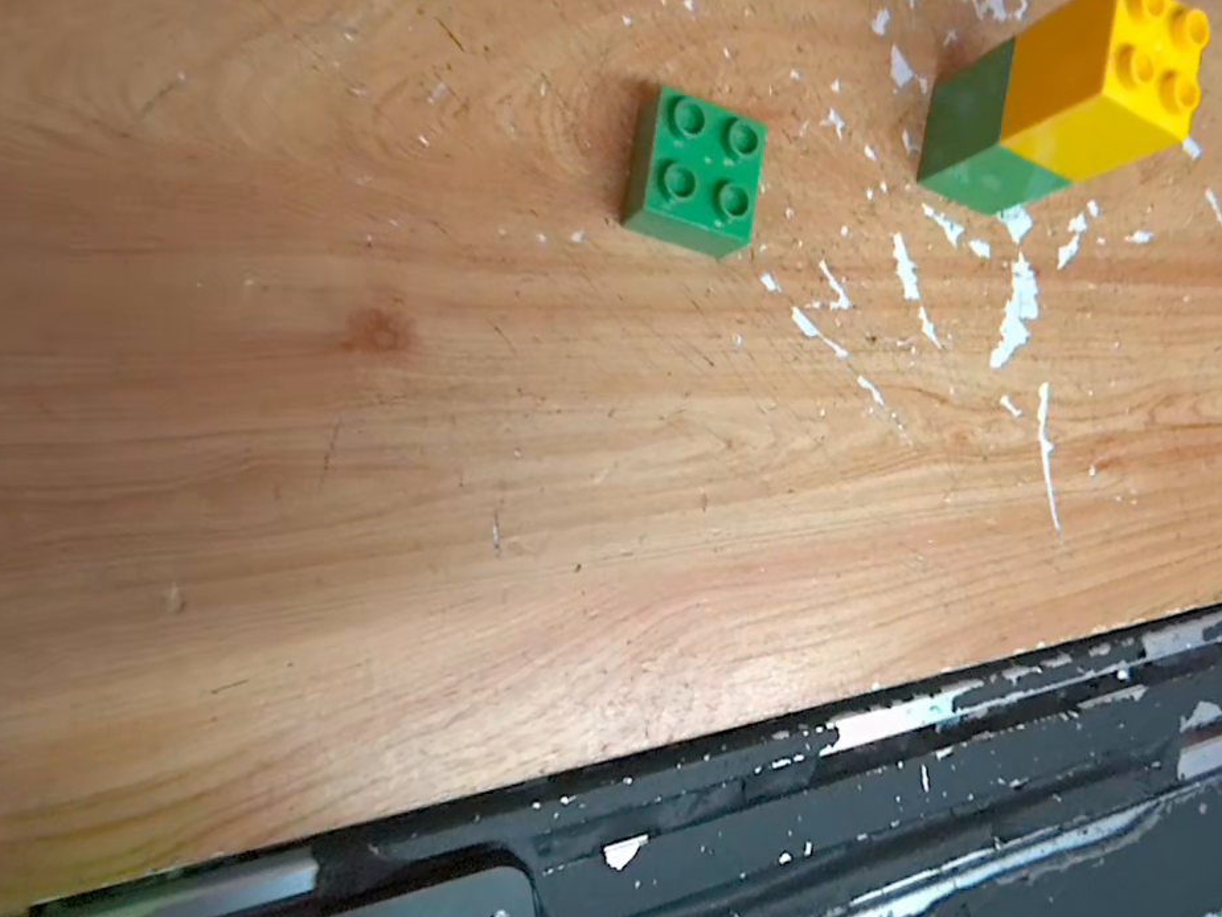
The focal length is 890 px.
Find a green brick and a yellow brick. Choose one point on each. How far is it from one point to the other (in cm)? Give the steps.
Green brick: at (700, 150), depth: about 23.7 cm
Yellow brick: at (1106, 62), depth: about 22.4 cm
Gap in the image plane: about 10.3 cm
Depth gap = 23.7 - 22.4 = 1.3 cm
Straight-line distance = sqrt(gap in the image plane^2 + depth gap^2) = sqrt(10.3^2 + 1.3^2) = 10.4 cm
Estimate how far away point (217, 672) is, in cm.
21.0
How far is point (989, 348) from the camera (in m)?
0.30
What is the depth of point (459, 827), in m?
0.24
